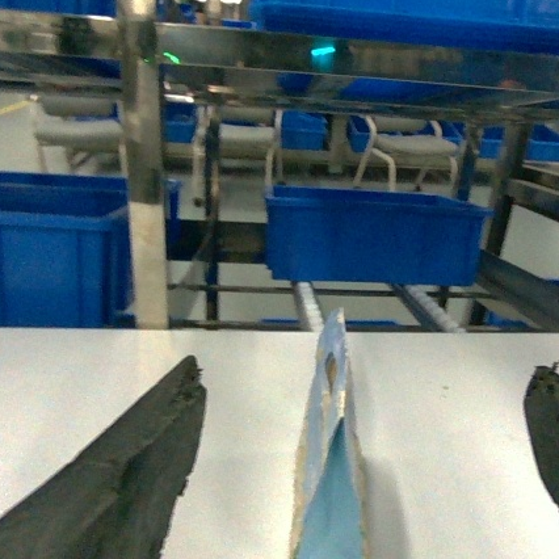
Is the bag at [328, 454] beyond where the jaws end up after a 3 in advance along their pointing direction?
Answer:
yes
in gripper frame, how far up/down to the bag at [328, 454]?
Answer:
down: 8.1 in
